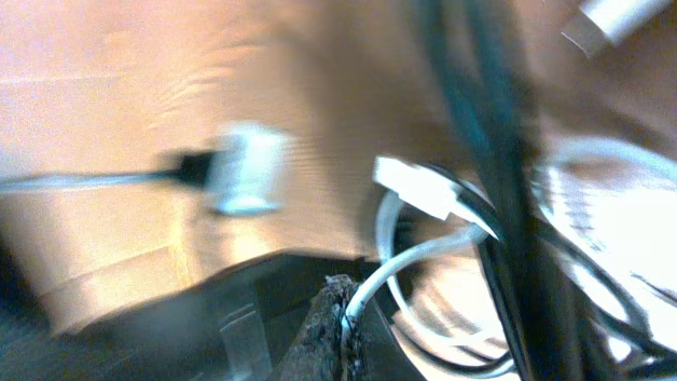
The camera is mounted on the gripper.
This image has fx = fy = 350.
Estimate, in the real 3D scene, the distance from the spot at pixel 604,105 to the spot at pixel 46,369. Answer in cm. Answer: It's about 19.9 centimetres.
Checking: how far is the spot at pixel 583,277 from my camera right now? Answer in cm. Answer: Maybe 13.1 centimetres.
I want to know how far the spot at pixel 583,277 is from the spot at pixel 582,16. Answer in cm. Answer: Around 9.1 centimetres.
